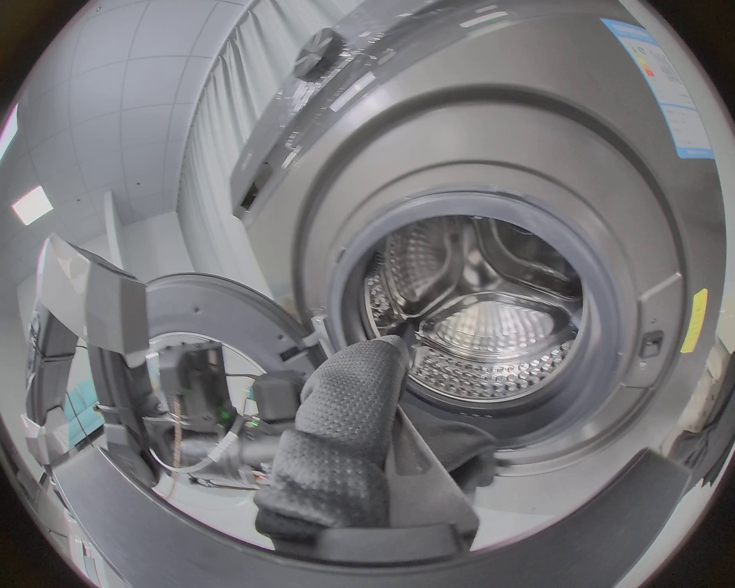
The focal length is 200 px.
Query: how far away is pixel (338, 345) from the camera in this shot
Answer in inches. No need to be exact.
Result: 12
Query: Is the gap between the camera and pixel (302, 185) smaller than 20 inches?
Result: Yes
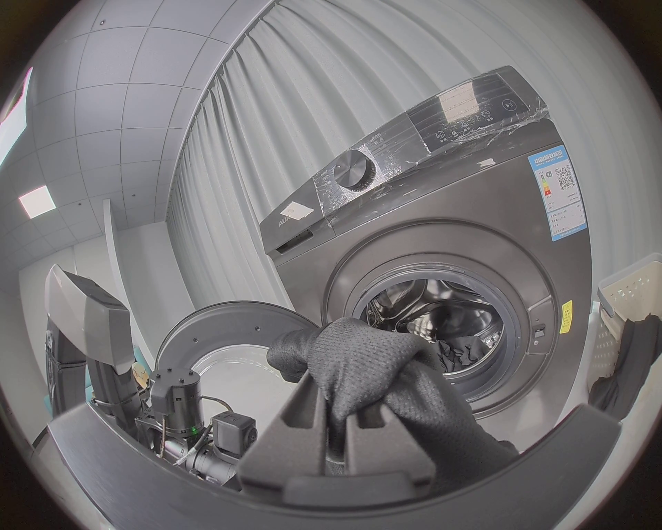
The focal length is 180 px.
Query: how far away is pixel (170, 229) from the camera in this shot
Answer in inches. No need to be exact.
Result: 125
Query: Is the gap between the camera and pixel (172, 227) smaller than 300 inches?
Result: Yes
